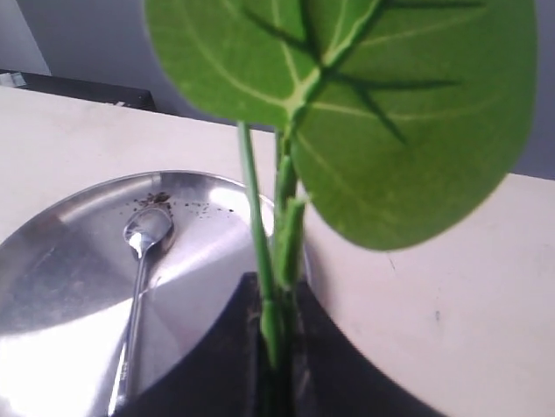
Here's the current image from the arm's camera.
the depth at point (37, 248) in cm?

It's roughly 32.1 centimeters from the lens.

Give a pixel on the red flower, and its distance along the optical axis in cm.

I'd need a view that shows the red flower, and this one doesn't.

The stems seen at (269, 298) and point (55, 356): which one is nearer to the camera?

The stems seen at (269, 298).

